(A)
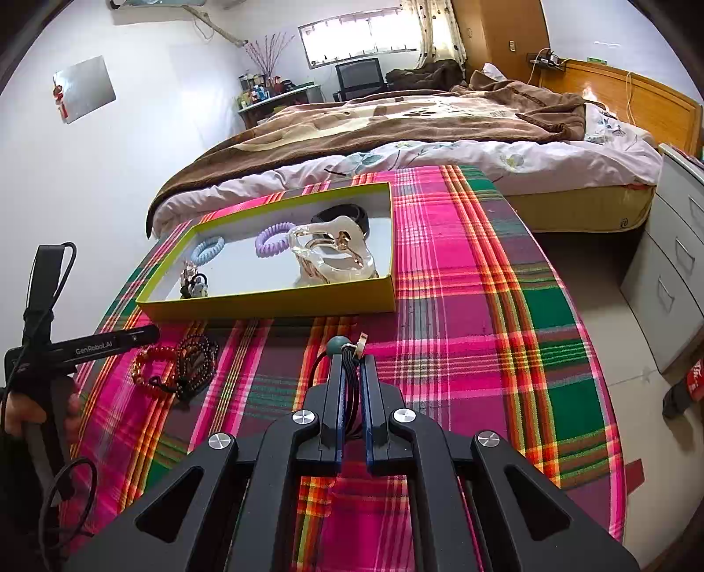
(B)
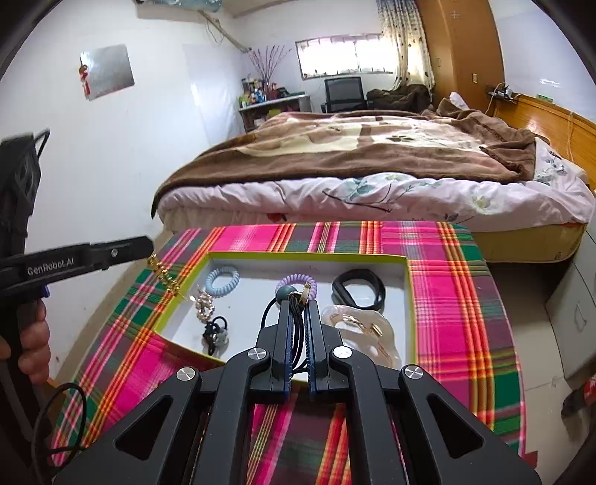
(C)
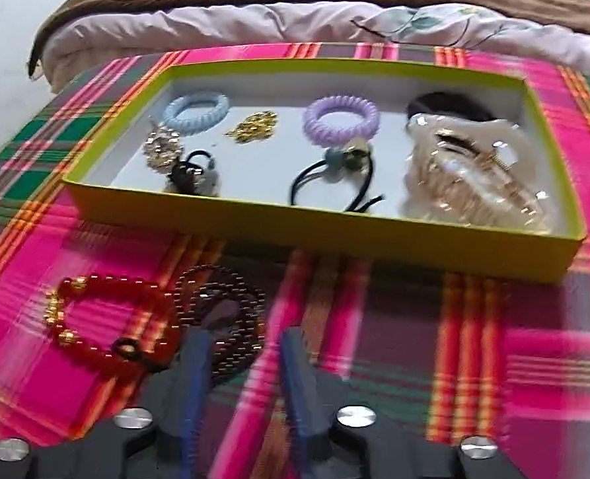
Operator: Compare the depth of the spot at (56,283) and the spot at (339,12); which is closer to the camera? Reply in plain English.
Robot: Going with the spot at (56,283).
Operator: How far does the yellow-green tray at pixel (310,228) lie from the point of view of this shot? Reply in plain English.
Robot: The camera is 18.5 centimetres from the yellow-green tray at pixel (310,228).
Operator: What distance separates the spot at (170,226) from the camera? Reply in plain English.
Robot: Its depth is about 21.2 centimetres.
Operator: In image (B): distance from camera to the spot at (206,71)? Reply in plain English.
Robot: Close to 160.8 centimetres.
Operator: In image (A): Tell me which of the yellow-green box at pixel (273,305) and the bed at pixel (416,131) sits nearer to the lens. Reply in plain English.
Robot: The yellow-green box, by the look of it.
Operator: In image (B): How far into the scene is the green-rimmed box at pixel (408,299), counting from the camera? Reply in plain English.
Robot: Estimated at 21.6 centimetres.
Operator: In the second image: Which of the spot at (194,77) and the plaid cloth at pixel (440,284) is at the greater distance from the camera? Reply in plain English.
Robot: The spot at (194,77).
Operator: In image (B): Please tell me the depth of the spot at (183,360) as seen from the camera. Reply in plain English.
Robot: About 22.6 centimetres.
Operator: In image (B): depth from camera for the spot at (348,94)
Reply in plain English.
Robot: About 211.1 centimetres.
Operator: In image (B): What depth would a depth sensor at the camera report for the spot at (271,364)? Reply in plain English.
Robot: Estimated at 7.5 centimetres.
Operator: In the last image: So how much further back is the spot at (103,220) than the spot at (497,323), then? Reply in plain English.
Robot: It's 6.4 centimetres deeper.
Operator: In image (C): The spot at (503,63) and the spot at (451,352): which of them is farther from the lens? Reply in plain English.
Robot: the spot at (503,63)
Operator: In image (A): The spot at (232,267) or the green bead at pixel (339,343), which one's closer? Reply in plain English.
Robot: The closer one is the green bead at pixel (339,343).
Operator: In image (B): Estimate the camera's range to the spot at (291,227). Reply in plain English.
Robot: Estimated at 39.4 centimetres.
